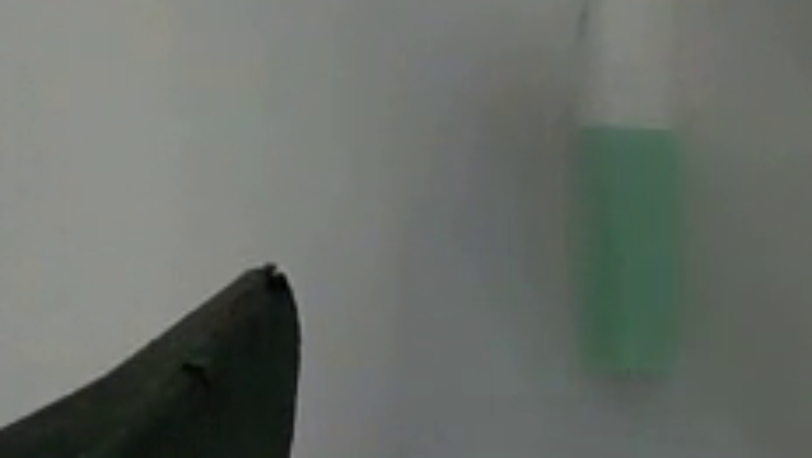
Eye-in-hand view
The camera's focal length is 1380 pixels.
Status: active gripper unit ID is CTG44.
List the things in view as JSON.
["dark gripper finger", "green and white marker-like object", "plain grey surface"]

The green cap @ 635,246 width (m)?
Roughly 0.013 m

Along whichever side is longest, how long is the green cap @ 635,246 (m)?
Roughly 0.032 m

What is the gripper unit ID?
It is CTG44.

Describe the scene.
A dark, pointed gripper finger reaches in from the lower left over a plain greyish surface. On the right is a blurry object that is white at the top and green below.

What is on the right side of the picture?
It is a blurry, upright object with a white upper part and a green lower part, like a marker or a small tube.

